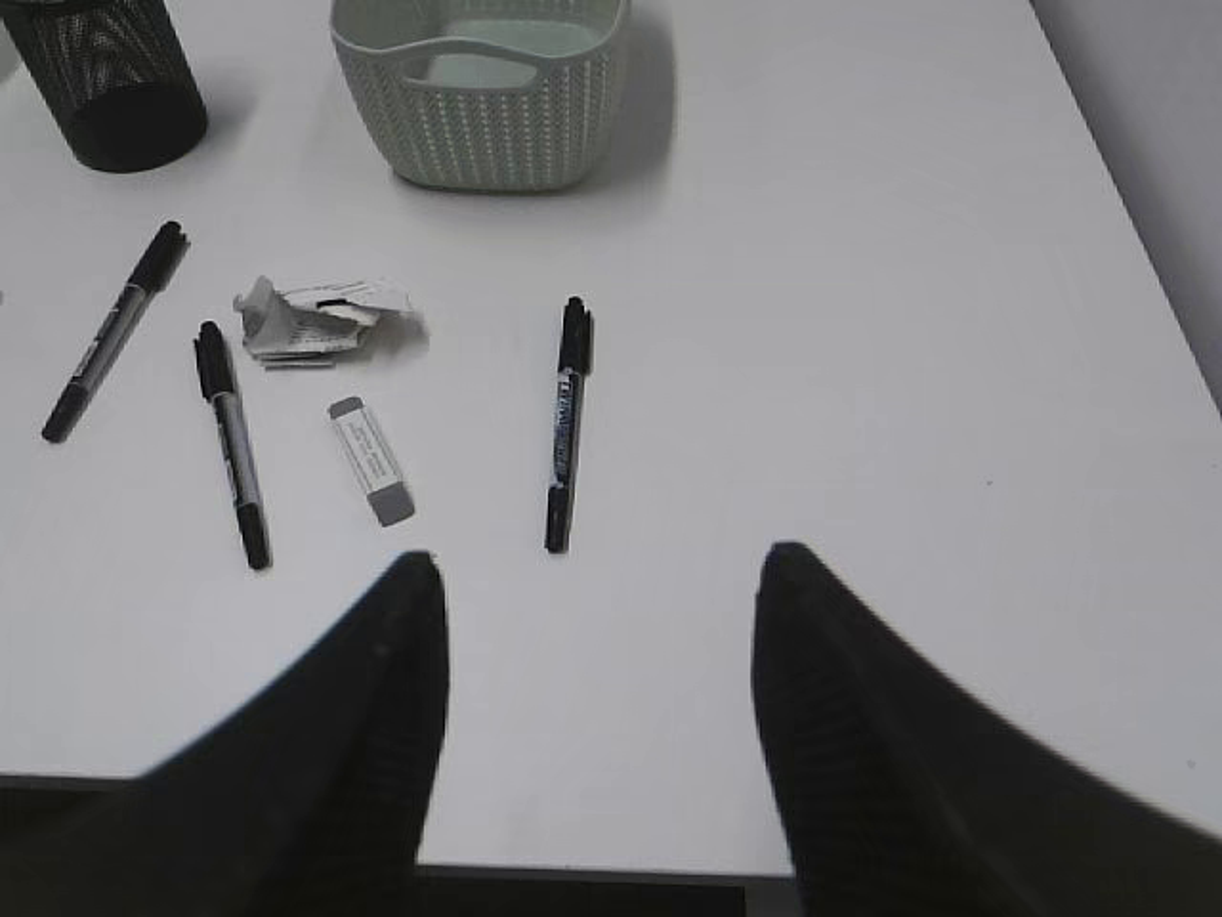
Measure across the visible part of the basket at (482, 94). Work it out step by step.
Physical size ≈ 13.5 cm
Edges: (354, 95), (621, 95)
Apparent size = 621 - 354 = 267 px
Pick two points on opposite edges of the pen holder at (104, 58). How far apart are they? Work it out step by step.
Physical size ≈ 7.4 cm
Edges: (44, 97), (179, 42)
Apparent size = √((179 - 44)² + (97 - 42)²) = 146 px
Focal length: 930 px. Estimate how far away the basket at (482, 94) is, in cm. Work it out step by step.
Depth = focal length × physical size / apparent size = 930 × 13.5 / 267 = 47.0 cm
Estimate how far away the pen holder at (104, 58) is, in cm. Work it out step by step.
Depth = focal length × physical size / apparent size = 930 × 7.4 / 146 = 47.1 cm
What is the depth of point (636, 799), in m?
0.320
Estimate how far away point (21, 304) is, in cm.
46.5
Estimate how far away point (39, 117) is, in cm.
56.0
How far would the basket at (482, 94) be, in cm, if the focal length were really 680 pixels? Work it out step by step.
Depth = focal length × physical size / apparent size = 680 × 13.5 / 267 = 34.4 cm
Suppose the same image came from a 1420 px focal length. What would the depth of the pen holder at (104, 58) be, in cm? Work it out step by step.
Depth = focal length × physical size / apparent size = 1420 × 7.4 / 146 = 72.0 cm
